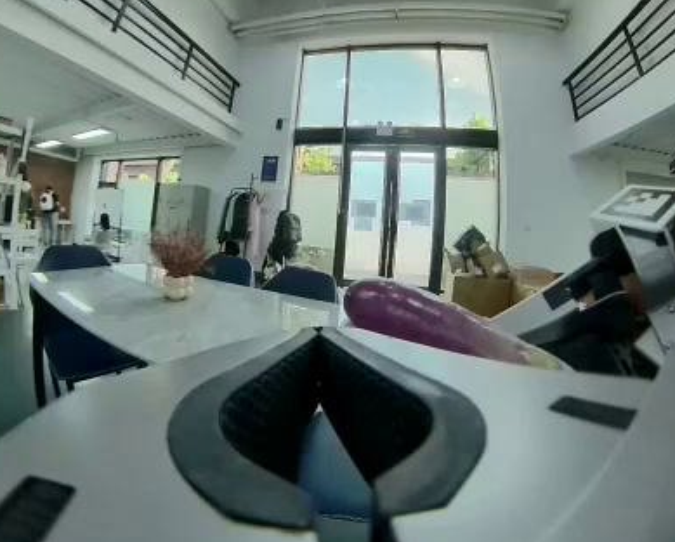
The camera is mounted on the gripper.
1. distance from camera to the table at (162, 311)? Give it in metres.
0.72 m.
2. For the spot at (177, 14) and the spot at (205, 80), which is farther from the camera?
The spot at (205, 80).
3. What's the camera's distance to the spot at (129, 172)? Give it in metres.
4.72 m.
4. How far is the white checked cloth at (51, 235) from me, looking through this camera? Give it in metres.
I'd need a view that shows the white checked cloth, and this one doesn't.
